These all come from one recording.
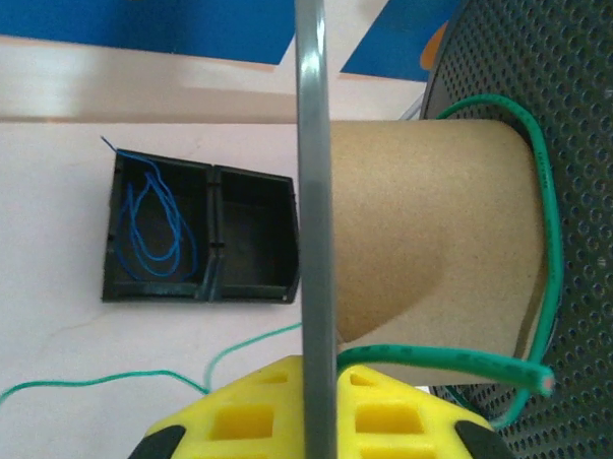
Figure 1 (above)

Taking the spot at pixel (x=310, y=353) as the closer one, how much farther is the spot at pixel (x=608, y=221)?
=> The spot at pixel (x=608, y=221) is farther by 3.3 centimetres.
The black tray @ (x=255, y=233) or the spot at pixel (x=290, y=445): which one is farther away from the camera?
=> My answer is the black tray @ (x=255, y=233).
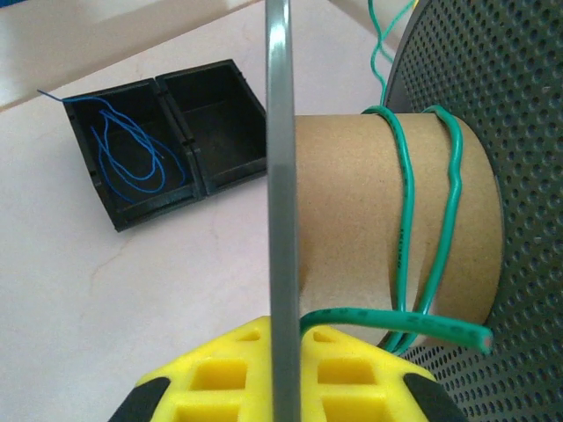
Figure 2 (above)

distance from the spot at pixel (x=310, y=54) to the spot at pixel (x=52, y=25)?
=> Estimated: 42.9 centimetres.
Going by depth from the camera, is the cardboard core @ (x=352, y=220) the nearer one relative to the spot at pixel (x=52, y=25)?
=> Yes
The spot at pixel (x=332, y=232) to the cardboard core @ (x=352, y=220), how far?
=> I get 0.7 centimetres.
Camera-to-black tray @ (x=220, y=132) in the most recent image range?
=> Roughly 54.8 centimetres.
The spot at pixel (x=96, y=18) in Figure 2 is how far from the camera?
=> Somewhere near 51.3 centimetres.
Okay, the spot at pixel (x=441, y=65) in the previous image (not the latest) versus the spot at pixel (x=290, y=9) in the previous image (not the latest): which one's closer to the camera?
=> The spot at pixel (x=441, y=65) in the previous image (not the latest), I think.
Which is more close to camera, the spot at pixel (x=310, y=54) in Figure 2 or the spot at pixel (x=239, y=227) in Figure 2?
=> Going with the spot at pixel (x=239, y=227) in Figure 2.
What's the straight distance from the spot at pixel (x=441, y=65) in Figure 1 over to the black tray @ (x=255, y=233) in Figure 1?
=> Roughly 47.1 centimetres in a straight line.
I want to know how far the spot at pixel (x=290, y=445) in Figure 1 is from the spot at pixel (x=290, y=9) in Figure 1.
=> Roughly 59.1 centimetres in a straight line.
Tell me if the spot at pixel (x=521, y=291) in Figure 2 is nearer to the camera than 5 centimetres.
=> No
